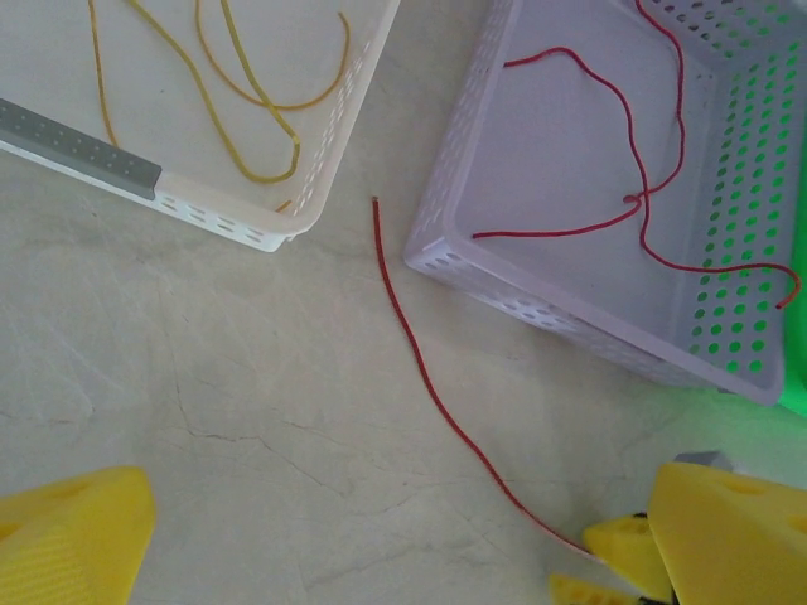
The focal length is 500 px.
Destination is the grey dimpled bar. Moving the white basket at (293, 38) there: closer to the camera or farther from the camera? Closer
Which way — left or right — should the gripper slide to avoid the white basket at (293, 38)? Right
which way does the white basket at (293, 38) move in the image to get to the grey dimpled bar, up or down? Down
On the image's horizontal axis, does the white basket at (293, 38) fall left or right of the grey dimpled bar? Right
